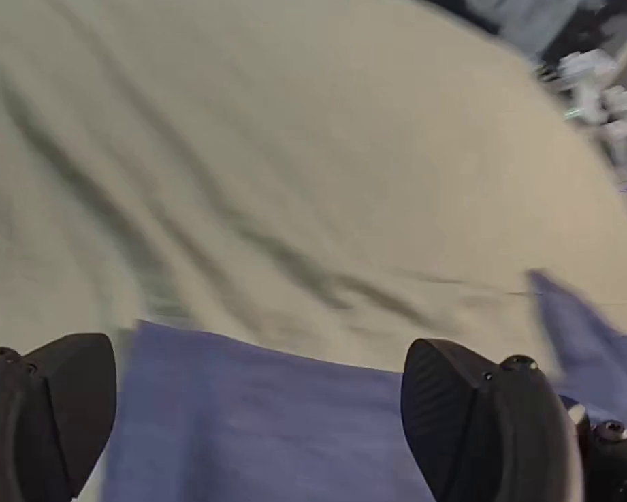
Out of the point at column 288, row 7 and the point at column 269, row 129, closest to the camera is the point at column 269, row 129.
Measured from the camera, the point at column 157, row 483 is six inches away.
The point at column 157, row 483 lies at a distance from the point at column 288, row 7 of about twenty inches.
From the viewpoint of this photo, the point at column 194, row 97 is eleven inches away.
